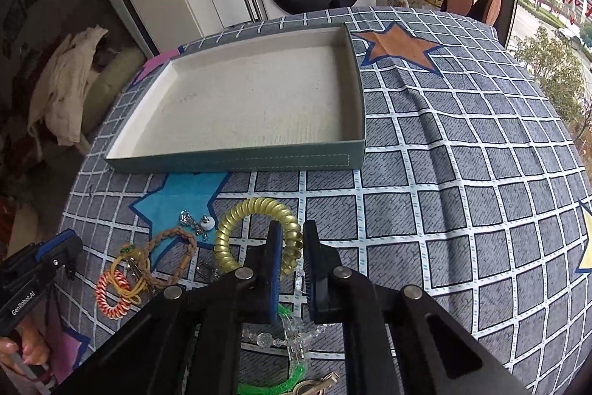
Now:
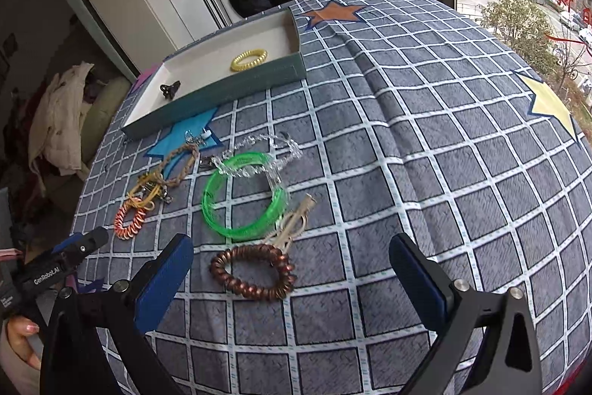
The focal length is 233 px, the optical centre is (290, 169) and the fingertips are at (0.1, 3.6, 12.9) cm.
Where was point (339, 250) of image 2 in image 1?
out of view
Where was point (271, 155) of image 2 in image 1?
[295, 303]
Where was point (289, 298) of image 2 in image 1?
out of view
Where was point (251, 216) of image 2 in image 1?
[260, 371]
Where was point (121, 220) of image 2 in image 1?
[103, 290]
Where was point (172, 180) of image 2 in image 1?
[161, 275]
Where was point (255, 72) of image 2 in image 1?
[289, 151]
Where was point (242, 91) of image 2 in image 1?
[265, 166]
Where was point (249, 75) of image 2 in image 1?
[281, 153]
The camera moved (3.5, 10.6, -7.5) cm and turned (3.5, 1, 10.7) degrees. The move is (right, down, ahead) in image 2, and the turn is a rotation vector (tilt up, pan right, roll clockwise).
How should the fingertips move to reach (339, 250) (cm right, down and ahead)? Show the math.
Same point in image 1: out of view, so can't triangulate
Depth by eye ≈ 14.4 cm
Right of the camera ≈ 3.3 cm
Down from the camera ≈ 5.3 cm
Offset = (right, down, depth) - fingertips = (3.3, 5.3, 14.4) - (0.1, 3.6, 12.9) = (3.2, 1.7, 1.5) cm
Between the fingers? no
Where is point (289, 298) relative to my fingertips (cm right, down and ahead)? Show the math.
Same point in image 1: out of view, so can't triangulate
Depth by eye ≈ 13.5 cm
Right of the camera ≈ 0.0 cm
Down from the camera ≈ 8.4 cm
Offset = (right, down, depth) - fingertips = (0.0, 8.4, 13.5) - (0.1, 3.6, 12.9) = (-0.1, 4.8, 0.6) cm
Between the fingers? no
